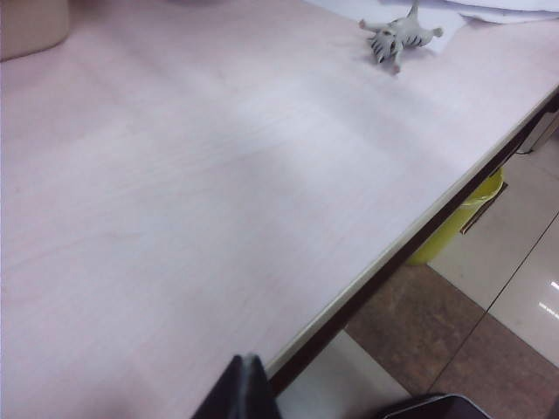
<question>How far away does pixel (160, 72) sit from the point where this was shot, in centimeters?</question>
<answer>24.8</answer>
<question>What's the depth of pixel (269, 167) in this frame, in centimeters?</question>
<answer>20.8</answer>
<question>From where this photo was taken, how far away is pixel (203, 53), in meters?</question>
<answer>0.263</answer>
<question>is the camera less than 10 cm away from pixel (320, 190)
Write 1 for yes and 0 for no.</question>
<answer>0</answer>
